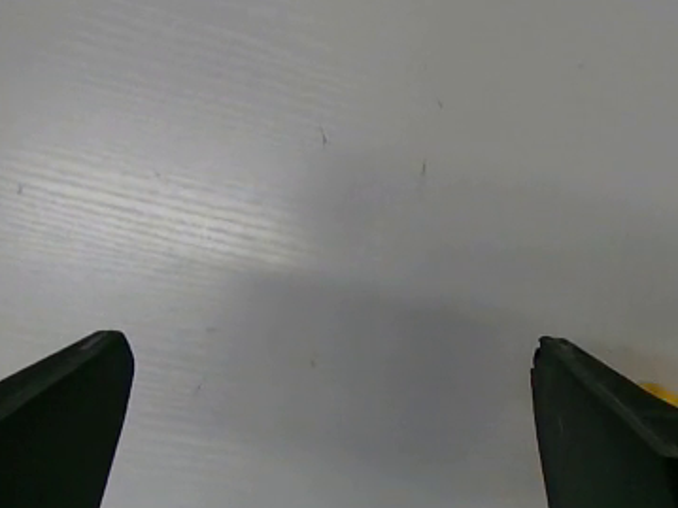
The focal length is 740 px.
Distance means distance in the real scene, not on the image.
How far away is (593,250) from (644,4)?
0.110 m

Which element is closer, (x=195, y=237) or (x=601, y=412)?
(x=601, y=412)

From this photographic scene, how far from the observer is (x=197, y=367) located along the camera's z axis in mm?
321

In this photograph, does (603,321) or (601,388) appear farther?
(603,321)

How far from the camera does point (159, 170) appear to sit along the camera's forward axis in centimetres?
31.9

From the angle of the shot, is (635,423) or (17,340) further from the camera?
(17,340)

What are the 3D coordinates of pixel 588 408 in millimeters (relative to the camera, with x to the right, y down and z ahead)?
(36, 23, 107)

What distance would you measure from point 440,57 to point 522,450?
0.578 ft

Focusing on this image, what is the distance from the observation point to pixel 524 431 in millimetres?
327

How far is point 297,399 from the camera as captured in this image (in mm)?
323

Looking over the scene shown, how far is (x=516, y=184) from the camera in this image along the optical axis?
324 millimetres

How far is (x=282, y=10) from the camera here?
0.319 meters

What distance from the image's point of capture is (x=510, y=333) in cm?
32.5

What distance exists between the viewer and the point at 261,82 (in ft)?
1.049

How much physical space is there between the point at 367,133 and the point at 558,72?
88 millimetres

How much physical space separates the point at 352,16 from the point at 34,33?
13.5cm

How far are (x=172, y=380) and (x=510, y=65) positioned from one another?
0.658 feet

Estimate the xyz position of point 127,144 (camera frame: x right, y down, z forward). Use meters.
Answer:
(-0.090, -0.047, 0.319)

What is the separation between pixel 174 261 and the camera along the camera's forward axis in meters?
0.320

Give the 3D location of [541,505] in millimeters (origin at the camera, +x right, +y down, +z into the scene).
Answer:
(90, 113, 328)

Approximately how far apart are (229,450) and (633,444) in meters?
0.256
